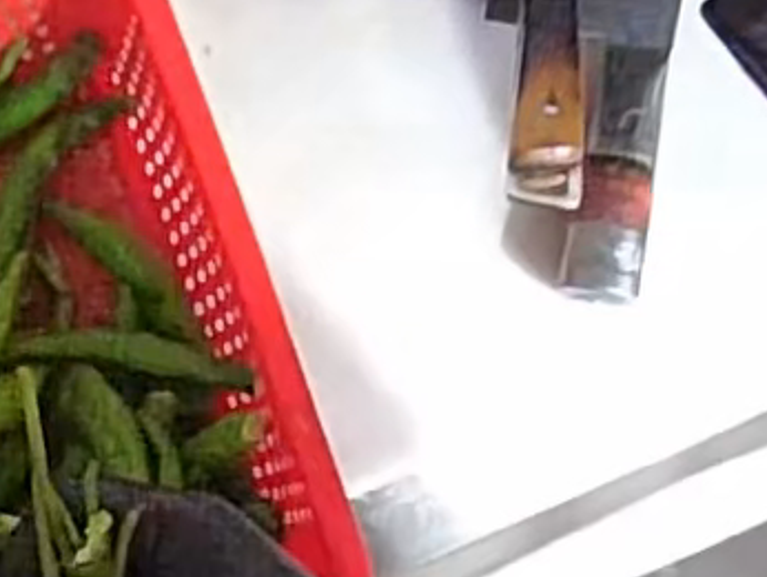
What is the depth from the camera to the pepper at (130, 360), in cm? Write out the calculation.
Opposite edges: (12, 343), (250, 373)
Real span across the line of sight ≈ 10.1 cm
Span in the image = √((250 - 12)² + (373 - 343)²) = 240 px
Focal length ≈ 1270 px
Distance = focal length · real span / span in the image = 1270 · 10.1 / 240 = 53.4 cm
